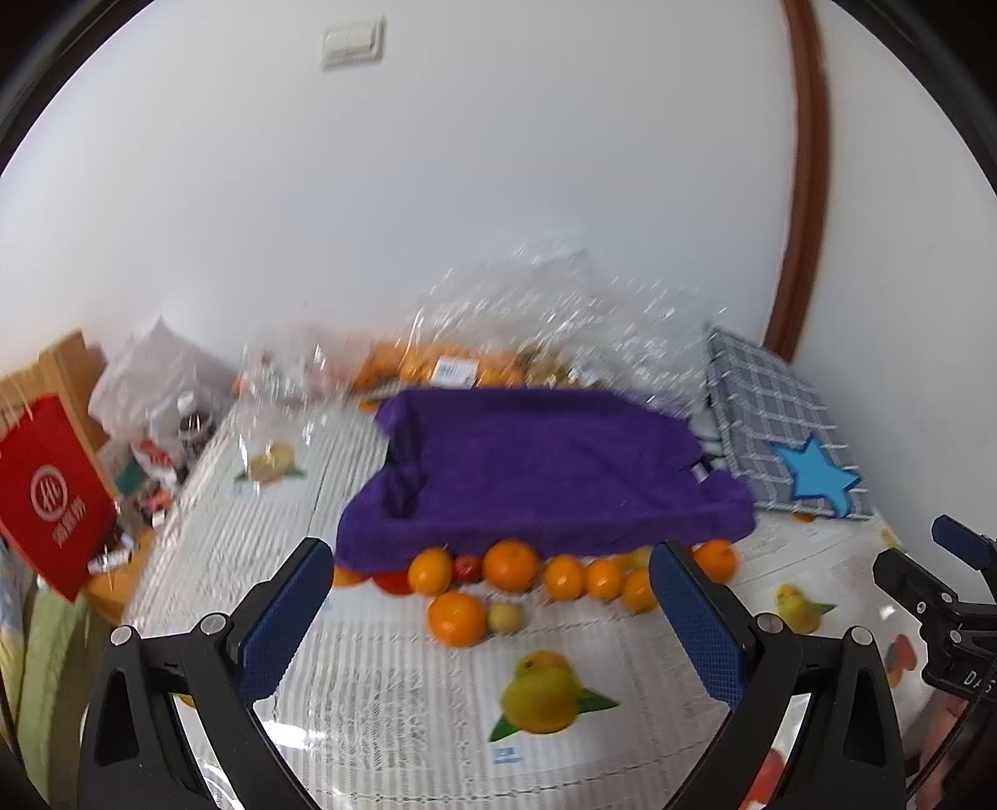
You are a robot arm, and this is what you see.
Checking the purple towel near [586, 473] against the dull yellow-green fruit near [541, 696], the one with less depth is the dull yellow-green fruit.
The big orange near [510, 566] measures 4.0 centimeters across.
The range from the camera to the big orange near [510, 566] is 26.5 centimeters.
